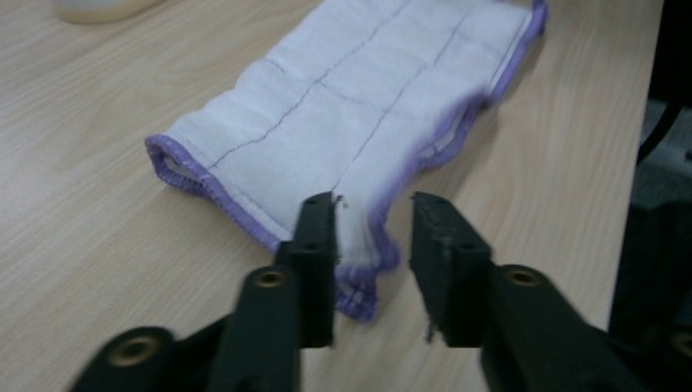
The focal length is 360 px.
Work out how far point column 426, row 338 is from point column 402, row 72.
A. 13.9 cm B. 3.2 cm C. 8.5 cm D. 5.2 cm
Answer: A
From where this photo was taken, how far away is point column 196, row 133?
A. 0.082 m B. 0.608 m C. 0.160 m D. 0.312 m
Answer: C
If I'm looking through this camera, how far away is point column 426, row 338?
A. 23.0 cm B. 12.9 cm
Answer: B
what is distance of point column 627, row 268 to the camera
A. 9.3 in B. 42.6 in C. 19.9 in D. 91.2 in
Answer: A
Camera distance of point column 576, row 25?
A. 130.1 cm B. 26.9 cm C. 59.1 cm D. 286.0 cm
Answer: B
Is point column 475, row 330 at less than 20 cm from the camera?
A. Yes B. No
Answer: A
